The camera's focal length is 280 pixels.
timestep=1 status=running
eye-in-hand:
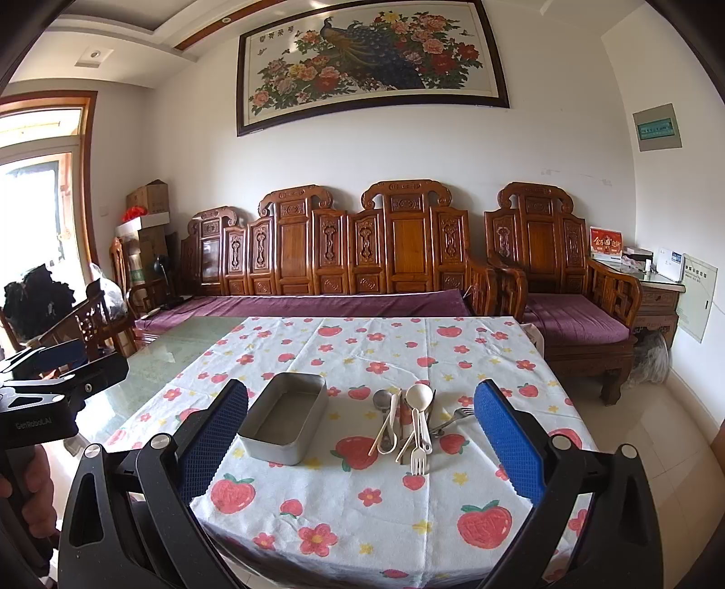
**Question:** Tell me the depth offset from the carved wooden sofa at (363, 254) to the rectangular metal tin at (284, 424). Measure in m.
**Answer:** about -1.10 meters

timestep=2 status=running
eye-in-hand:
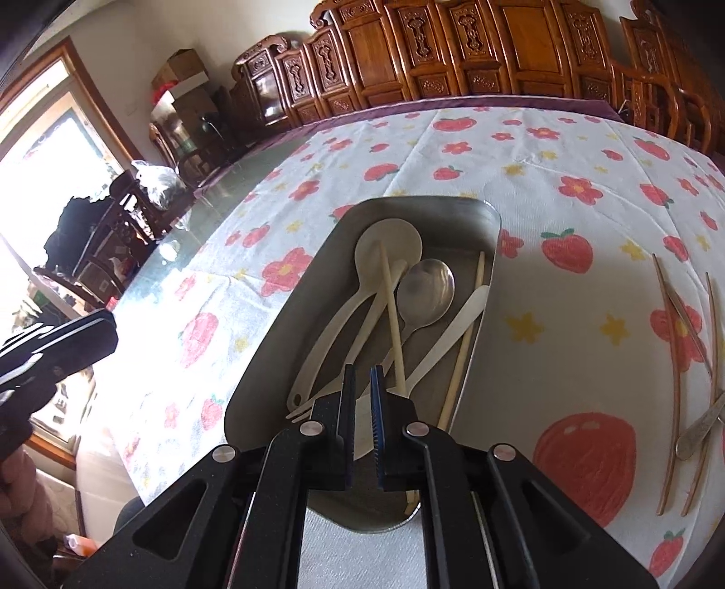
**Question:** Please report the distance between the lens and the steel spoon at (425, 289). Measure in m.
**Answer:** about 0.19 meters

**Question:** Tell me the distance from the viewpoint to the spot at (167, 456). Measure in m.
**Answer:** about 0.20 meters

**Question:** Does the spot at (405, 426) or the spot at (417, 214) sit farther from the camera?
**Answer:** the spot at (417, 214)

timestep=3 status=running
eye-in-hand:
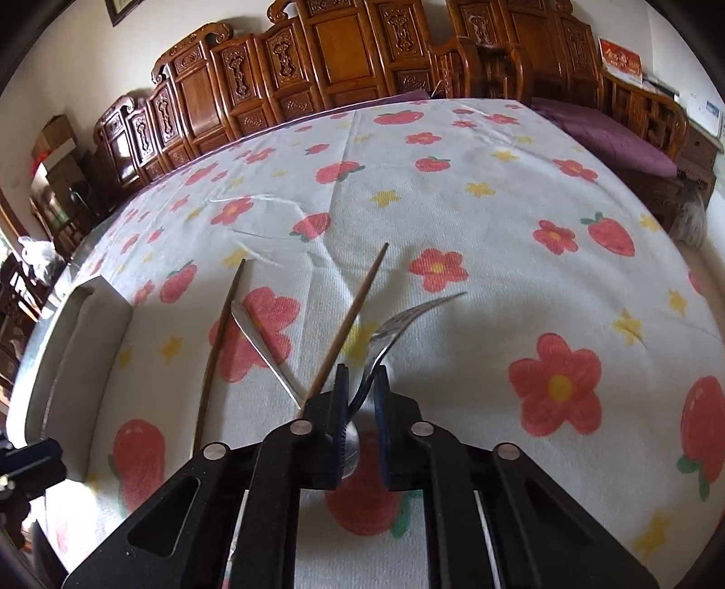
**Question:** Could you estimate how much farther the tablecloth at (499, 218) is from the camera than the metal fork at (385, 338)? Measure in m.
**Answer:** about 0.05 meters

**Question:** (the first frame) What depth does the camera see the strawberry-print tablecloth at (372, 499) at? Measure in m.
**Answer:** about 0.34 meters

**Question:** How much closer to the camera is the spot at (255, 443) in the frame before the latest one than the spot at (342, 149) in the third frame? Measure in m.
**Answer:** 0.16 meters

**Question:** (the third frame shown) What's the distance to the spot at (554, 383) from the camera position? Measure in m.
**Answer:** about 0.11 meters

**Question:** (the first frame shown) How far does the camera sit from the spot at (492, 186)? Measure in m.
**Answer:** about 1.41 meters

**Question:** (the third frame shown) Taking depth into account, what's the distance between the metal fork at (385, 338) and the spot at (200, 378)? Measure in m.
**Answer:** about 0.12 meters

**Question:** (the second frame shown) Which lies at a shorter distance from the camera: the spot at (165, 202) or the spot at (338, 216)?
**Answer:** the spot at (338, 216)

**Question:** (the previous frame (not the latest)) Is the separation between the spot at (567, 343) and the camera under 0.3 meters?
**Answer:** yes

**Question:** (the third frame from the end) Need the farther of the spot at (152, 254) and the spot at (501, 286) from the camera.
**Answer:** the spot at (152, 254)

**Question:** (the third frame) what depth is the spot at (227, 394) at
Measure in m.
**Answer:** about 0.14 meters

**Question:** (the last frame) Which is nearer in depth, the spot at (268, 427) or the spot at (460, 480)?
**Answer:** the spot at (460, 480)

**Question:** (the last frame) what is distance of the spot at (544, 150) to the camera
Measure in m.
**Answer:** about 0.23 meters

